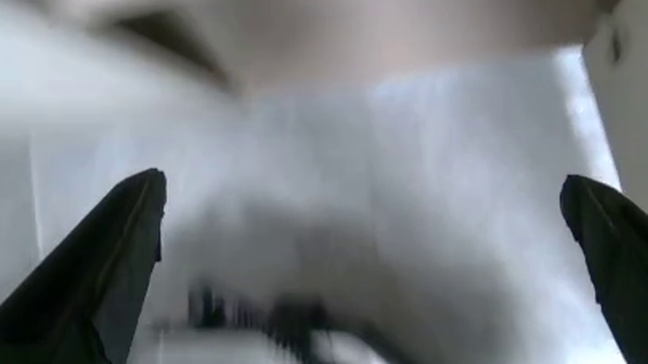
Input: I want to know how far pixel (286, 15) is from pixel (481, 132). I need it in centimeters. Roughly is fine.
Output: Close to 29 centimetres.
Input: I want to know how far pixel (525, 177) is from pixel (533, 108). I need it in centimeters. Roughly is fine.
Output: Close to 9 centimetres.
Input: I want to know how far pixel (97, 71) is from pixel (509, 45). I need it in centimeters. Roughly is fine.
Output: Close to 40 centimetres.
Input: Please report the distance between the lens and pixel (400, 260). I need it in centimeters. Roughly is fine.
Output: The camera is 71 centimetres from pixel (400, 260).
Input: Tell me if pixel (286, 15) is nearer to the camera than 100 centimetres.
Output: yes
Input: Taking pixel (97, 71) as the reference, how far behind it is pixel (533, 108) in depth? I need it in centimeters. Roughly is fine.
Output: About 23 centimetres further away.
